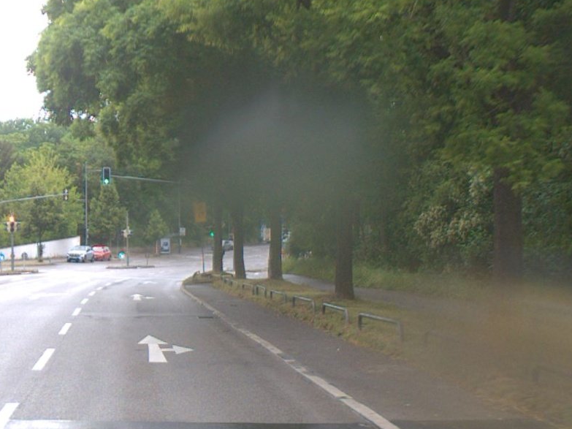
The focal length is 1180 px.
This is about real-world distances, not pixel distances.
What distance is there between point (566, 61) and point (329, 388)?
4953 millimetres

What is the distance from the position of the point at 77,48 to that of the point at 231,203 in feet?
98.0

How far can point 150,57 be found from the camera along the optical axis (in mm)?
20818

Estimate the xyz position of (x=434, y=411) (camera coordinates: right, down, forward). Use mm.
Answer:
(1412, 1807, 11548)

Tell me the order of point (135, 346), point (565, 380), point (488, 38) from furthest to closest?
point (135, 346) → point (488, 38) → point (565, 380)

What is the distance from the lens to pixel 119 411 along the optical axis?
1136 cm

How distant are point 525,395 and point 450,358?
10.6 feet

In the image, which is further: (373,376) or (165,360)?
(165,360)

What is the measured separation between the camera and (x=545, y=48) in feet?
51.5

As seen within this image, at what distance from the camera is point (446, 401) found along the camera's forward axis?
12160 millimetres

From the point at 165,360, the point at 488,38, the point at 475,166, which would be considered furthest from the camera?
the point at 165,360

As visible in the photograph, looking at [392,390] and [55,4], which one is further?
[55,4]

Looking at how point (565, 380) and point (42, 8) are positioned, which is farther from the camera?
point (42, 8)

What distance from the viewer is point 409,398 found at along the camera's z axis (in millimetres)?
12622

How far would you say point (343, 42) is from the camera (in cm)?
1287

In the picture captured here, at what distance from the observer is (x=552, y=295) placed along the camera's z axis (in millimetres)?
26702

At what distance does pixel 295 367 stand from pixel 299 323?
882 centimetres

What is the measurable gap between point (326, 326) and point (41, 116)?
1124 cm

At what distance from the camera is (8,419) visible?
10.7 meters

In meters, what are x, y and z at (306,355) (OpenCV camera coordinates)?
(0.29, 1.99, 17.64)

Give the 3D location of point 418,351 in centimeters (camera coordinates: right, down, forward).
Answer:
(173, 174, 1589)

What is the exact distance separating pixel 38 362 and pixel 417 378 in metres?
5.36

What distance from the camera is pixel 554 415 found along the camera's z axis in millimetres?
10774
